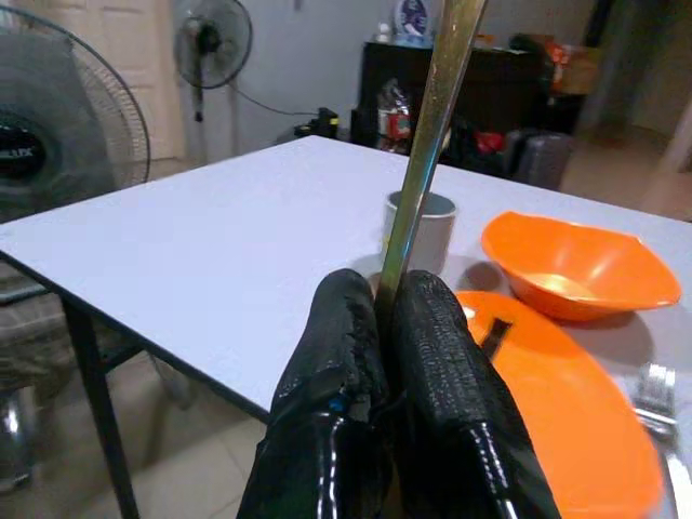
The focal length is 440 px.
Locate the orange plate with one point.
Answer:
(562, 422)

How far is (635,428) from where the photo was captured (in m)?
0.297

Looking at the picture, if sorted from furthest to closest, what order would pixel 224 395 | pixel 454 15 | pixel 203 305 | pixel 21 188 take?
pixel 21 188 → pixel 203 305 → pixel 224 395 → pixel 454 15

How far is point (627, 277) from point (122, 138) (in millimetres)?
905

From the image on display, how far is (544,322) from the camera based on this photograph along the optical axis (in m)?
0.387

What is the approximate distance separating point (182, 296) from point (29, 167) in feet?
2.007

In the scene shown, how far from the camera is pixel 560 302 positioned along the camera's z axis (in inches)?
15.38

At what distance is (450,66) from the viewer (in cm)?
7.2

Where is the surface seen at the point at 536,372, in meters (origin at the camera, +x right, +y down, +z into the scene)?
(0.149, 0.092, 0.342)

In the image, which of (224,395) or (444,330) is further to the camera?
(224,395)

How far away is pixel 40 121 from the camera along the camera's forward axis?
80.8cm

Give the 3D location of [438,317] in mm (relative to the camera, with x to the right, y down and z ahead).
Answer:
(16, 11, 74)

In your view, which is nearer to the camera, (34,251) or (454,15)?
(454,15)

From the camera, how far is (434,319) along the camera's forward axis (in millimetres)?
74

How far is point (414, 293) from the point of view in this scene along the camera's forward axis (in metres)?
0.082

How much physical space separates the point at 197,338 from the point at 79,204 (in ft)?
1.242

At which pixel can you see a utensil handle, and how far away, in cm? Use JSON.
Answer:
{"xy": [434, 141], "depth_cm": 7.5}

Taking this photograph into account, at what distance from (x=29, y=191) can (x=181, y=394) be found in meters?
0.650

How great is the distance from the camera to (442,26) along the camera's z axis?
7.2cm
